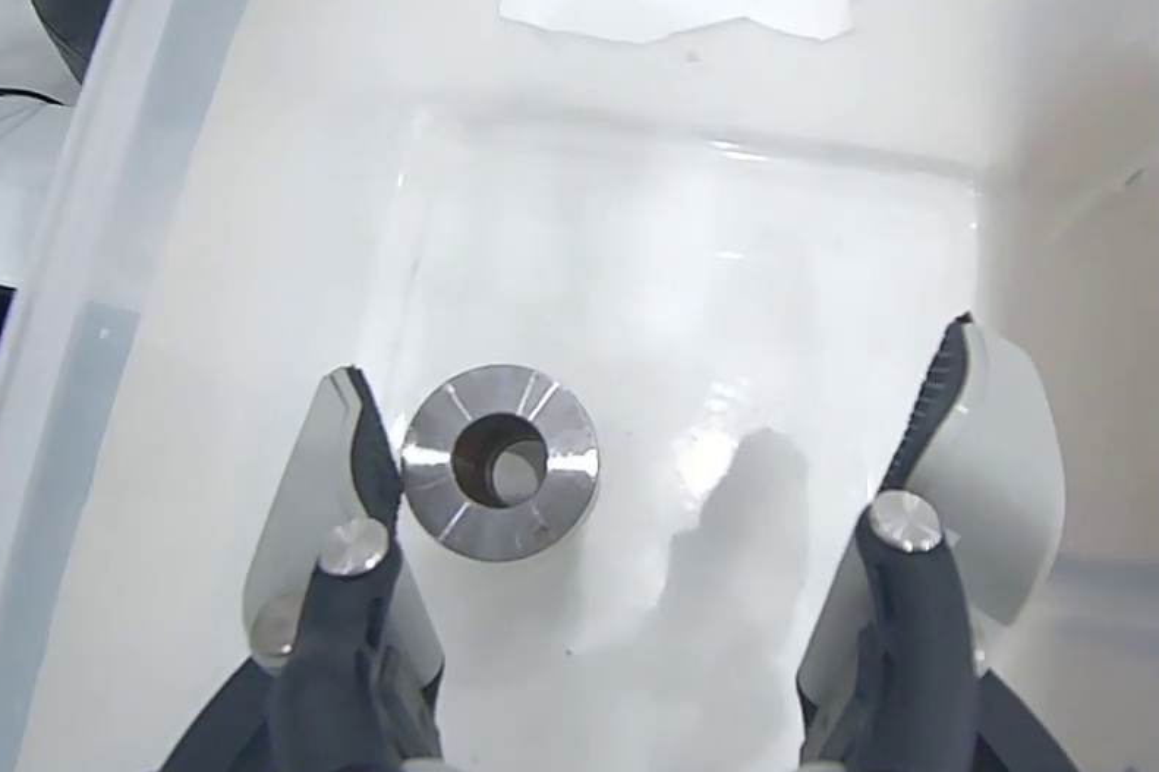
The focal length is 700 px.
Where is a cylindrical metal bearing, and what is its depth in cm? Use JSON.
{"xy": [500, 457], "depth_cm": 14.5}
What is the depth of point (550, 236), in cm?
20.0
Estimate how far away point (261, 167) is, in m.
0.153
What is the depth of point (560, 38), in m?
0.176
